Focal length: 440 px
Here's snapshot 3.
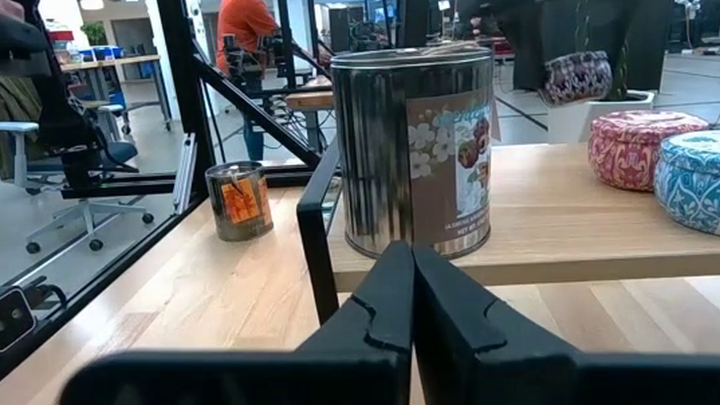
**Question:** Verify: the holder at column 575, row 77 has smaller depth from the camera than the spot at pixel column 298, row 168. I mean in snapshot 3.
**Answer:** Yes

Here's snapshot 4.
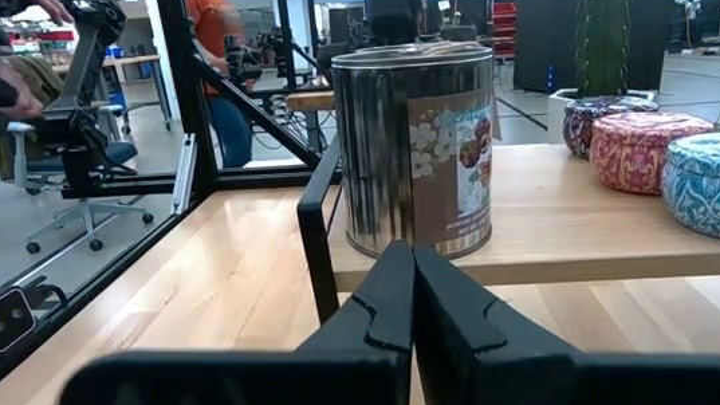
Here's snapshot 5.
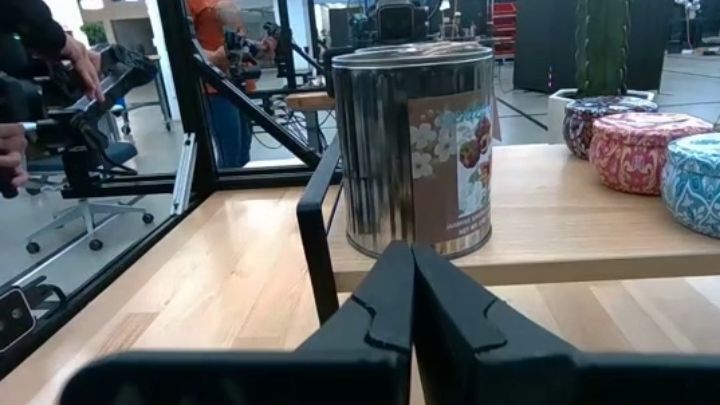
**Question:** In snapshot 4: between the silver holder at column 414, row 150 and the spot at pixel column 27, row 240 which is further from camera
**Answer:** The spot at pixel column 27, row 240

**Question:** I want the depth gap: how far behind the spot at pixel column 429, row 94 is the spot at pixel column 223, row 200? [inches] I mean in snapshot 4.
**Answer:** Around 22.8 in

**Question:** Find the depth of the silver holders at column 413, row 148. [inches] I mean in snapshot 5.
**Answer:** Around 6.9 in

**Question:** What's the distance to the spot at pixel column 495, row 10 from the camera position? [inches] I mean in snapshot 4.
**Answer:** Around 173.8 in

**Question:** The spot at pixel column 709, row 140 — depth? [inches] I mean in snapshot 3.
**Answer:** Around 8.0 in

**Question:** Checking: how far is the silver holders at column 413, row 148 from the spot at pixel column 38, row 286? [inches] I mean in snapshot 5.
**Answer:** Around 17.2 in

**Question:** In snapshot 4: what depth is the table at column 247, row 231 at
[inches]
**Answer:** Around 24.1 in

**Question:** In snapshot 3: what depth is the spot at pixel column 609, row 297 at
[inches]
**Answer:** Around 15.8 in

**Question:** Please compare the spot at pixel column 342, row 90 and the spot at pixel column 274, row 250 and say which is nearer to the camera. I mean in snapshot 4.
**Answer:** The spot at pixel column 342, row 90

